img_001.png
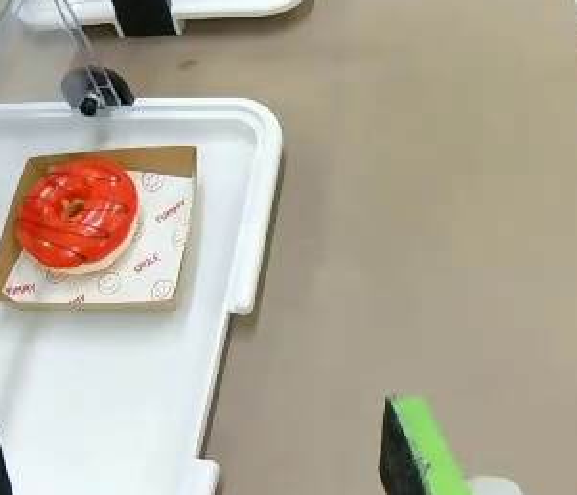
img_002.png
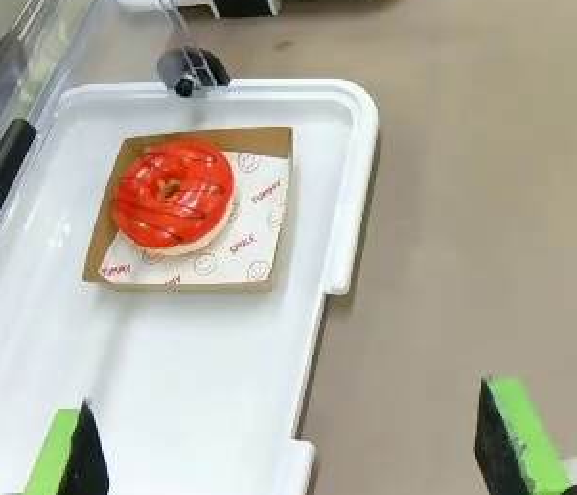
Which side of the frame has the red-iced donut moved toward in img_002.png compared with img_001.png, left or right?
Right
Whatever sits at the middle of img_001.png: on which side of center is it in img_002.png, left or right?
Right
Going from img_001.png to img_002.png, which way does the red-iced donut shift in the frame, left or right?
Right
